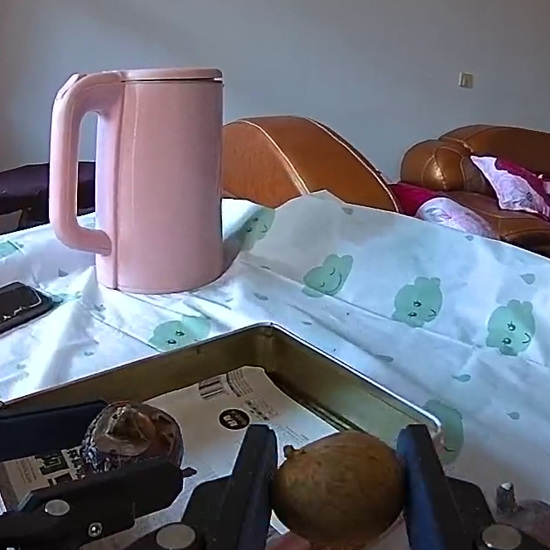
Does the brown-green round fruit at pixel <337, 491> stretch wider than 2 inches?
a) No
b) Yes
a
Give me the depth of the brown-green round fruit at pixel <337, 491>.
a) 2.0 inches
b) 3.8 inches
b
